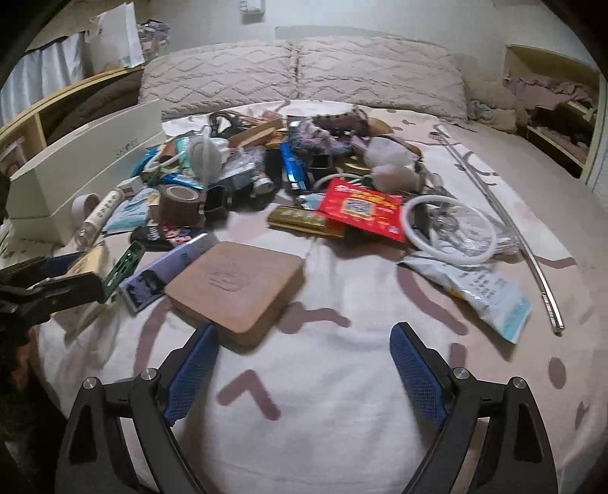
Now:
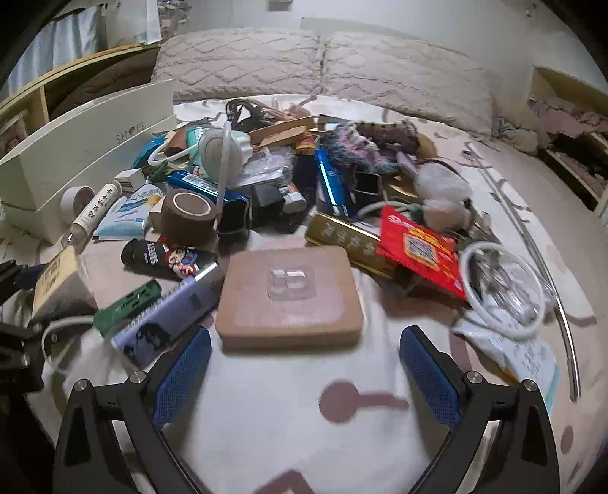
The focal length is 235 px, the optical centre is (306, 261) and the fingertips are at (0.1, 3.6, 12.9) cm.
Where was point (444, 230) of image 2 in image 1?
[393, 191]
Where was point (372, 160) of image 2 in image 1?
[327, 144]
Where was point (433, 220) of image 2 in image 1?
[381, 184]
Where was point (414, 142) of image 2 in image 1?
[364, 125]
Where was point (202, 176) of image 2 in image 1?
[191, 175]
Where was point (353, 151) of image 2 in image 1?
[309, 140]
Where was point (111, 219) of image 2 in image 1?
[117, 217]
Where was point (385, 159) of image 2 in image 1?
[341, 143]
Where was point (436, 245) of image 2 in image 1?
[377, 202]
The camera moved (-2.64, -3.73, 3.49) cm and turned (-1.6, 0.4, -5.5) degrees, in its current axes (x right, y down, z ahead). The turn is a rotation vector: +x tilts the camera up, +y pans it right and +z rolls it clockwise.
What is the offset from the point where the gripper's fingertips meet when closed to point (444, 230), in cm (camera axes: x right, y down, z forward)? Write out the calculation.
Match in image 1: (393, 191)
Lens distortion: too large to triangulate
Estimated depth: about 16.2 cm
Right of the camera: about 10.9 cm
Down from the camera: about -2.4 cm
Offset = (right, down, depth) - fingertips = (10.9, -2.4, 16.2) - (0.1, 3.6, 12.9) = (10.8, -6.0, 3.3) cm
Is that point where the fingertips would close? no
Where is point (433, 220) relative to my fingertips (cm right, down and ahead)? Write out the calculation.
Match in image 1: (381, 184)
Lens distortion: too large to triangulate
Estimated depth: about 16.3 cm
Right of the camera: about 10.0 cm
Down from the camera: about -3.2 cm
Offset = (right, down, depth) - fingertips = (10.0, -3.2, 16.3) - (0.1, 3.6, 12.9) = (9.9, -6.8, 3.4) cm
Is that point where the fingertips would close? no
